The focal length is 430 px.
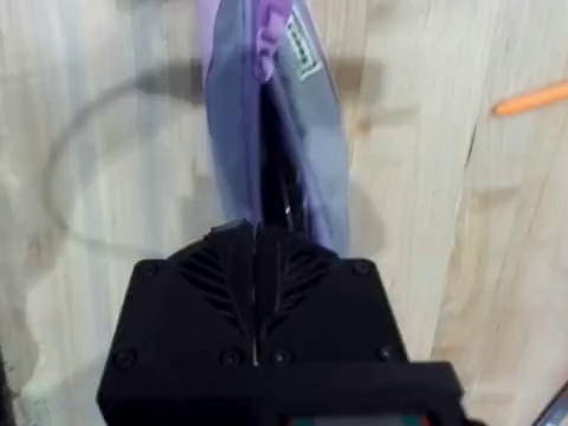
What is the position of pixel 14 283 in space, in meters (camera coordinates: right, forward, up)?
(-0.220, 0.339, -0.058)

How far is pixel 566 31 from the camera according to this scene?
0.320 meters

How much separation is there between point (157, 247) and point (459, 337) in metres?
0.277

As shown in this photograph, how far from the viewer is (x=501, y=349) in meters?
0.411

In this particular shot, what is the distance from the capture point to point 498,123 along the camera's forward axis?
337 millimetres

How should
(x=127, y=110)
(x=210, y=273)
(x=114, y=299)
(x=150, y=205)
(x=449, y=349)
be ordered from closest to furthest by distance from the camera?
(x=210, y=273)
(x=127, y=110)
(x=150, y=205)
(x=114, y=299)
(x=449, y=349)

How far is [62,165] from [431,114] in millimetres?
277

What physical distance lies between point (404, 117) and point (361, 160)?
1.70 inches

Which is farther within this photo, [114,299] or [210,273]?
[114,299]

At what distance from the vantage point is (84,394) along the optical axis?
38.3cm

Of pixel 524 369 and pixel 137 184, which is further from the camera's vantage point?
pixel 524 369

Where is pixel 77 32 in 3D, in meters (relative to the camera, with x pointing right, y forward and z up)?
(-0.140, 0.282, 0.123)

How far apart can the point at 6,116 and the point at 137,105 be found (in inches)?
3.71

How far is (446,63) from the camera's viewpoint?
318mm

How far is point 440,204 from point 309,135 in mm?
162

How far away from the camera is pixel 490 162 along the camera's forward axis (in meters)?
0.347

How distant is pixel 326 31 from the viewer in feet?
0.986

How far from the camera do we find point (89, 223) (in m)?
0.329

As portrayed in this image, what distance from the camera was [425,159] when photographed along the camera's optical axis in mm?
341

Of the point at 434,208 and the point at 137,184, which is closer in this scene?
the point at 137,184

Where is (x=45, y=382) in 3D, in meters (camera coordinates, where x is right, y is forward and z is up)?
(-0.213, 0.374, -0.152)

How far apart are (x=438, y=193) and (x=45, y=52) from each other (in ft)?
1.009

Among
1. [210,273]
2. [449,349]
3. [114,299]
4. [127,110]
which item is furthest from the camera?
[449,349]
